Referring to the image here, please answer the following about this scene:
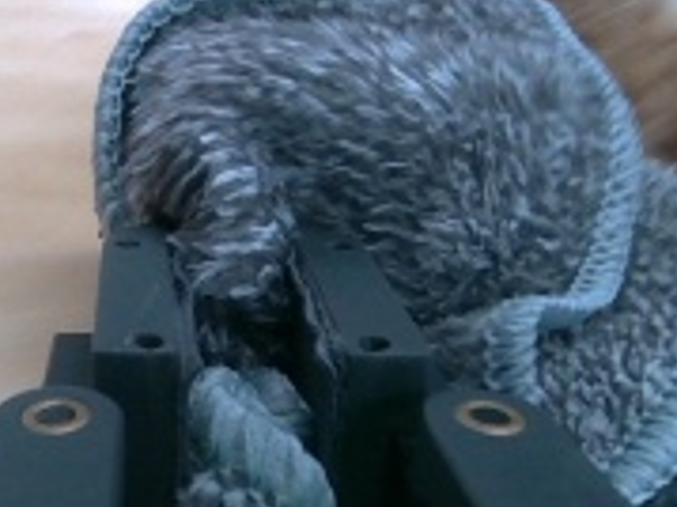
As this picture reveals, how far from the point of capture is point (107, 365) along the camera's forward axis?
3.20 inches

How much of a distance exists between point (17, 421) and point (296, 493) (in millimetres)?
30

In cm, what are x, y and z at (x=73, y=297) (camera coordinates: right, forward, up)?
(-6.4, 19.2, -1.0)

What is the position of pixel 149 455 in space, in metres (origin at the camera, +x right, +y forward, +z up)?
(-0.020, 0.083, -0.021)

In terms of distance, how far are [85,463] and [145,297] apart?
29mm

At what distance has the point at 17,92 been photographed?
22.9 cm

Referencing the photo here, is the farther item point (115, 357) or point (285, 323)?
point (285, 323)

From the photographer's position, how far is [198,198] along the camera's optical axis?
0.114 m

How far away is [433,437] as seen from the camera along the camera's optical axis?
0.250ft

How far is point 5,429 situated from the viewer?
6.9 centimetres

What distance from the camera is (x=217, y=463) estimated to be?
3.32 inches

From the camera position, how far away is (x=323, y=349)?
0.091 meters

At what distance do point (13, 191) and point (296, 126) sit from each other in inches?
4.25

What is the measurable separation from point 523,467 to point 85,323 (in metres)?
0.138

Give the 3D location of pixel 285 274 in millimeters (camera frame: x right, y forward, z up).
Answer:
(-7, 109, -3)

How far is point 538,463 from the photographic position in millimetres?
73

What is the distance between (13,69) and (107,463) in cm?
19.8

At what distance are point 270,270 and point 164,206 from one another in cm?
2.0

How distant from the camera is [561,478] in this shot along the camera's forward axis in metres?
0.072
